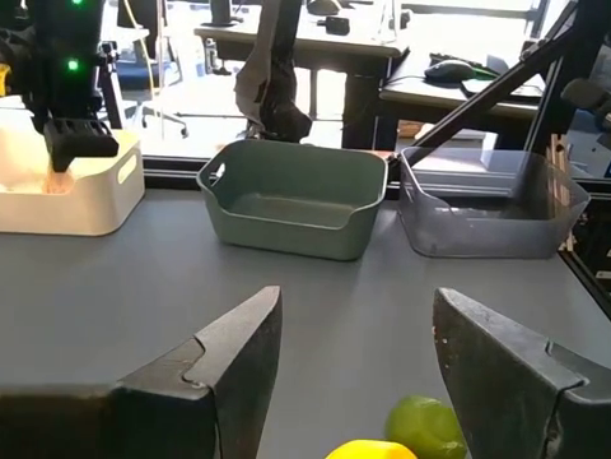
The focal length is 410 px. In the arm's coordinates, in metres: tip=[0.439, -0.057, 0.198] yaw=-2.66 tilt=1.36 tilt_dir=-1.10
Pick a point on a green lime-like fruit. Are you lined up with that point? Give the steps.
Green lime-like fruit: at (423, 427)
Spot straight below the gripper: below the picture
Error right in the picture ≈ 0.061 m
Error up in the picture ≈ 0.073 m
Picture right, in the arm's axes = (cos(yaw), sin(yaw)) = (cos(-2.66), sin(-2.66)) = (-0.886, -0.463)
Picture up, in the arm's axes = (-sin(yaw), cos(yaw)) = (0.463, -0.886)
Move = error right × picture right + error up × picture up = 0.061 × (-0.886, -0.463) + 0.073 × (0.463, -0.886) = (-0.020, -0.093) m
New position = tip + move = (0.439, -0.057) + (-0.020, -0.093) = (0.419, -0.150) m
Distance to move = √((-0.020)² + (-0.093)²) = 0.095 m
Lined up (within 0.02 m)? 0.095 ≥ 0.02, so no
